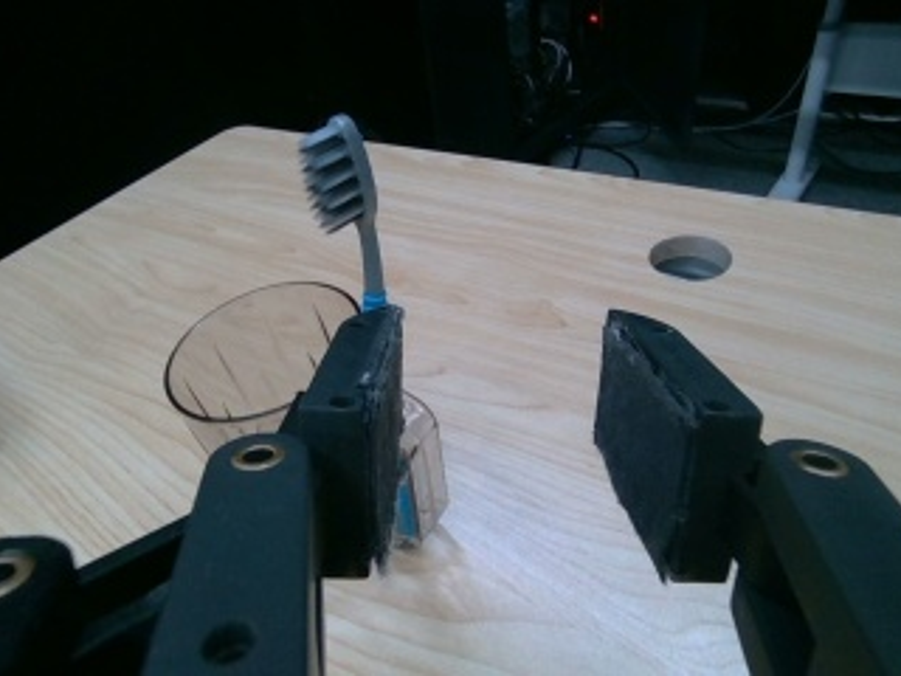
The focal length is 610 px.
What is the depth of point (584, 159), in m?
1.853
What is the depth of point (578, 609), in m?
0.237
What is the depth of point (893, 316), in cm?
32.3
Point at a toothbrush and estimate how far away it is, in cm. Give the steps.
Location: (339, 178)
Endpoints: (320, 221), (375, 207)
Apparent size = √((375 - 320)² + (221 - 207)²) = 57 px
Physical size ≈ 1.6 cm
Depth = focal length · physical size / apparent size = 610 · 1.6 / 57 = 17.1 cm
